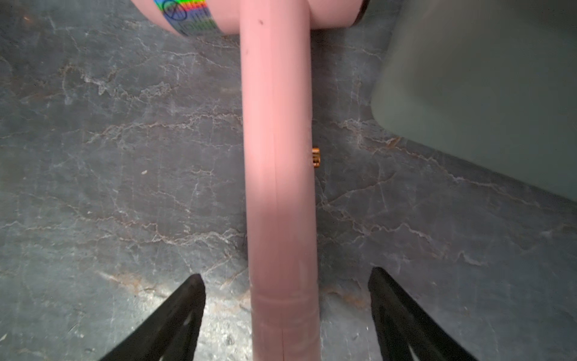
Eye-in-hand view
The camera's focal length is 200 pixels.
<question>Can you tell me how I should move the hand, sideways, vertically and forward or back, to get to the pink hair dryer located at 273,24? Answer in a sentence.</question>
<answer>The fingertips need to go 0.5 centimeters left, 10.3 centimeters up and 3.9 centimeters forward.</answer>
